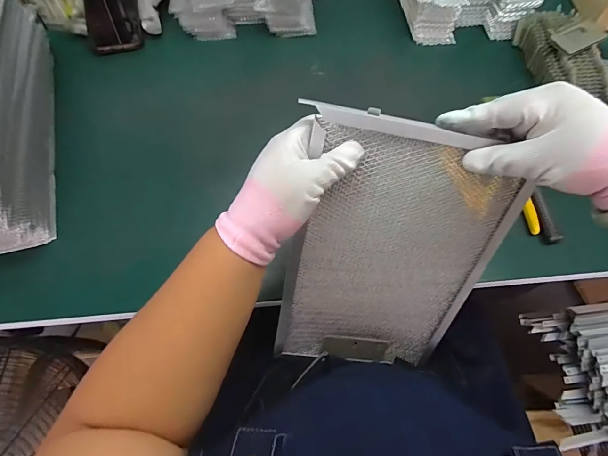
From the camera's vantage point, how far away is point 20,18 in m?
0.50

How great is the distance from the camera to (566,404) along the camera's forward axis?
1.824 feet

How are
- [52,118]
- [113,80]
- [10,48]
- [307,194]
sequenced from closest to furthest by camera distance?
1. [307,194]
2. [10,48]
3. [52,118]
4. [113,80]

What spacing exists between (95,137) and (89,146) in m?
0.02

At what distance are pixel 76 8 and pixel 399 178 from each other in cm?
62.2

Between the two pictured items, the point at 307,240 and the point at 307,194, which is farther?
the point at 307,240

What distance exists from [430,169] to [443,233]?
0.08 meters

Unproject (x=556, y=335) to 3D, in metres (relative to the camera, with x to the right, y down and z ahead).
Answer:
(0.412, 0.176, 0.599)

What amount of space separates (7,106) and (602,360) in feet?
2.78

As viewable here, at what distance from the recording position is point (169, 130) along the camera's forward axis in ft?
1.97

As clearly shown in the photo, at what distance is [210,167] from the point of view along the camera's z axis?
0.64 metres

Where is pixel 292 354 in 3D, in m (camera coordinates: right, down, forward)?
(-0.016, 0.168, 0.490)

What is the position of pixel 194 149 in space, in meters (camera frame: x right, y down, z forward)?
(-0.185, -0.133, 0.620)

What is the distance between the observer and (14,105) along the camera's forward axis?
1.438 ft

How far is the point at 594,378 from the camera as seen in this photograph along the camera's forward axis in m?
0.53

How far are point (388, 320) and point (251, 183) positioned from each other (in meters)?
0.26

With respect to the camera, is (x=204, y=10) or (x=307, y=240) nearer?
(x=307, y=240)

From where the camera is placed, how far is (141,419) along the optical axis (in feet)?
0.88

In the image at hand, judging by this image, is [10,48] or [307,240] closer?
[307,240]

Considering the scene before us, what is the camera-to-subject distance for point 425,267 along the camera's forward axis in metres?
0.40

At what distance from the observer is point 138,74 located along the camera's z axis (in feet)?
1.96

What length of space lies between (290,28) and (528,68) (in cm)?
40.1

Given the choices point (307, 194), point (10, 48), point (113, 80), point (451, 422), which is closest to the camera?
point (307, 194)
